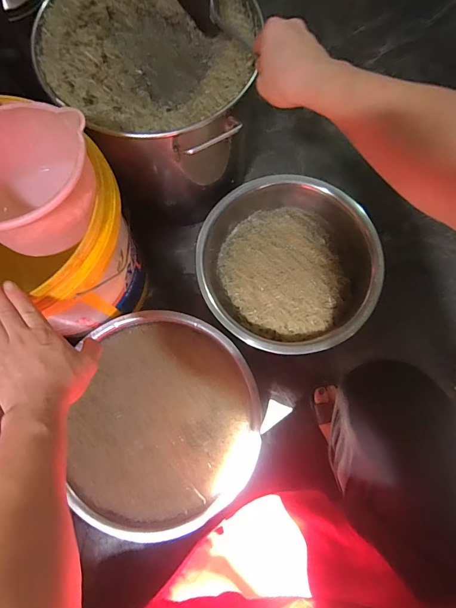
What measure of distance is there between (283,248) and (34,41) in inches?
21.17

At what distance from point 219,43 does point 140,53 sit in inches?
5.26

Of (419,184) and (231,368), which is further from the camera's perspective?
(231,368)

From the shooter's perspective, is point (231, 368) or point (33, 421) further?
point (231, 368)

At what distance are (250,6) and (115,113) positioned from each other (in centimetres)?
28.7

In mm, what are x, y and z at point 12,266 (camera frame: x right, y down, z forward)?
(-411, -72, 671)

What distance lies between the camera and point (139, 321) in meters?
0.668

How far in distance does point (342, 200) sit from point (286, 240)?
134 millimetres

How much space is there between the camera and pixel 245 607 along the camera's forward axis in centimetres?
46.7

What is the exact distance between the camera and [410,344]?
2.662 feet

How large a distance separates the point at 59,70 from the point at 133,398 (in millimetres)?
547

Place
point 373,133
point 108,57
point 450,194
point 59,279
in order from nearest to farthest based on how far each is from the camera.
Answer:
point 450,194 → point 373,133 → point 59,279 → point 108,57

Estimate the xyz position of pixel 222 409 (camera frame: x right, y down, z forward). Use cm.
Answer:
(-1.0, 19.3, 64.3)

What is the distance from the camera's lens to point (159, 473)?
0.615 meters

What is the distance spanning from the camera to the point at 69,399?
36.1 cm

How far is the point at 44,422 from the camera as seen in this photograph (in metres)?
0.322

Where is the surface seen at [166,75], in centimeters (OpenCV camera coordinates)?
(-10.2, -38.2, 58.8)

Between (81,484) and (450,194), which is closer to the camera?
(450,194)

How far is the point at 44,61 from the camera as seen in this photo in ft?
1.744

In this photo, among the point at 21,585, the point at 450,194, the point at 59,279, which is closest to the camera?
the point at 21,585

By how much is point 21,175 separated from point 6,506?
0.416 metres

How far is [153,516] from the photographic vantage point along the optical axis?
0.594 m

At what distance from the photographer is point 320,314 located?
716 mm
